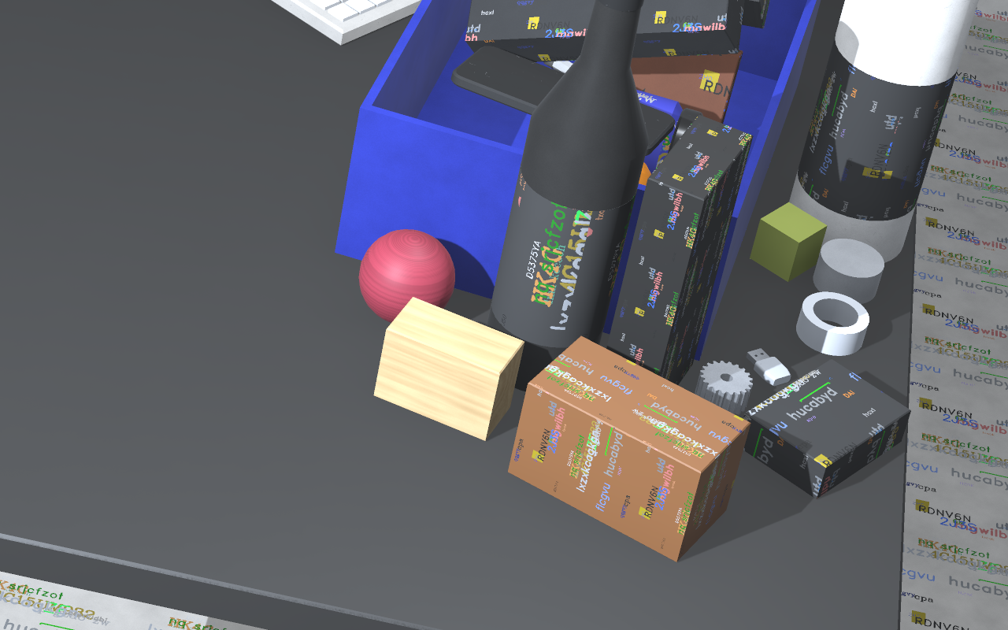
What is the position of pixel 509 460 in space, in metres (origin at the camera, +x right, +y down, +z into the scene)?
(0.003, 0.093, 2.006)

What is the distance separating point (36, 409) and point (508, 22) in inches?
18.81

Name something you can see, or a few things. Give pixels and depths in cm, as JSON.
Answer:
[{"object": "block", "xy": [788, 242], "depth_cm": 220.3}, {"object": "ball", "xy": [405, 272], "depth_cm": 205.7}]

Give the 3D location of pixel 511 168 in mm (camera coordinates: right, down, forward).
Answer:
(5, -97, 2077)

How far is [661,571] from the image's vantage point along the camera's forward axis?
1.946 meters

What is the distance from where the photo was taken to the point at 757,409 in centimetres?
204.6

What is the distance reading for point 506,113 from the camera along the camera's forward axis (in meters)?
2.321

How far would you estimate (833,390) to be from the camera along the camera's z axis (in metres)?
2.078

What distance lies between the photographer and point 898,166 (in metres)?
2.199

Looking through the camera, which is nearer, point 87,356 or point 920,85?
point 87,356

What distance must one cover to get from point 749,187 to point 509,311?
7.45 inches

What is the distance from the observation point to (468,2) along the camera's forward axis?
7.819 ft

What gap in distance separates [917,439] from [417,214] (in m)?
1.385

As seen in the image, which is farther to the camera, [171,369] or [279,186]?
[279,186]

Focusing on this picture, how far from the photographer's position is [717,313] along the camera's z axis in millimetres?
2173

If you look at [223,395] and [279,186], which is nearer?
[223,395]

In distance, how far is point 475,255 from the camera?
2.124m

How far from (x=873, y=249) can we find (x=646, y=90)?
21.6 cm
